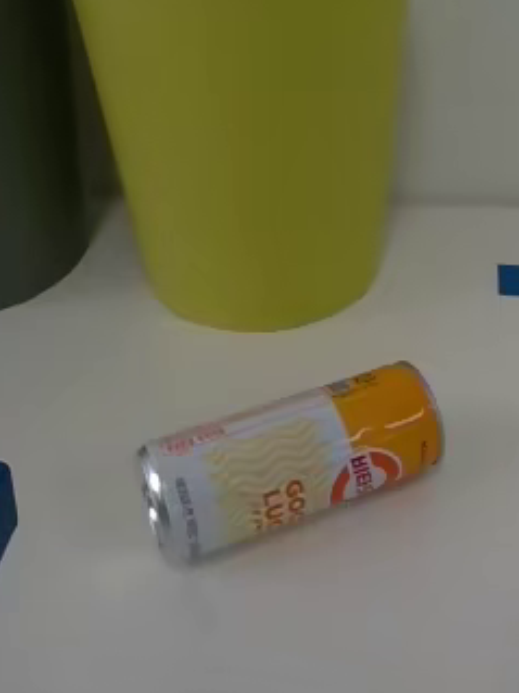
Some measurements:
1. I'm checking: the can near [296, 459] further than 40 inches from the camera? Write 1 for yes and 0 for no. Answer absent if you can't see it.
0
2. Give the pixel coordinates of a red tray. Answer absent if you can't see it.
absent
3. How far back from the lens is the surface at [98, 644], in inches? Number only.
14.3
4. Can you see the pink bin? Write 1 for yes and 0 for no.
0
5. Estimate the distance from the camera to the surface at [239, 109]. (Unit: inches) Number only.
16.8
